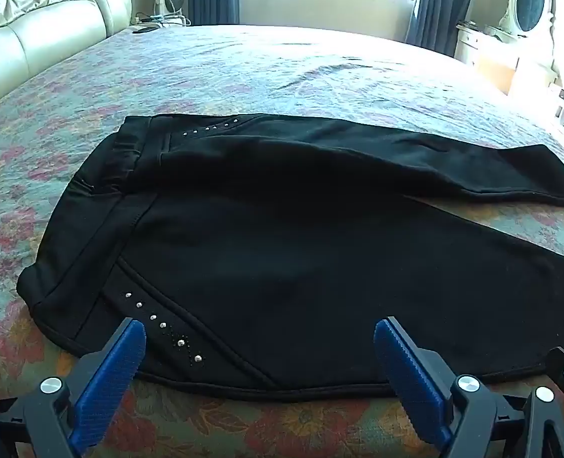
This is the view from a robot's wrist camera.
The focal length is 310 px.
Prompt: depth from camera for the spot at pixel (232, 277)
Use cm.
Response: 22.5

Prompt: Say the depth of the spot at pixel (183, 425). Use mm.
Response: 156

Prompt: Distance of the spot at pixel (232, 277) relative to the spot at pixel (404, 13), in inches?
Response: 133.0

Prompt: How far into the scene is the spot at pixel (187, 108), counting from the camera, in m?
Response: 0.473

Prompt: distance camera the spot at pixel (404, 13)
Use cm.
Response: 237.4

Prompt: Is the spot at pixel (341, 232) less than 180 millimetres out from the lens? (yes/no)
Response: no

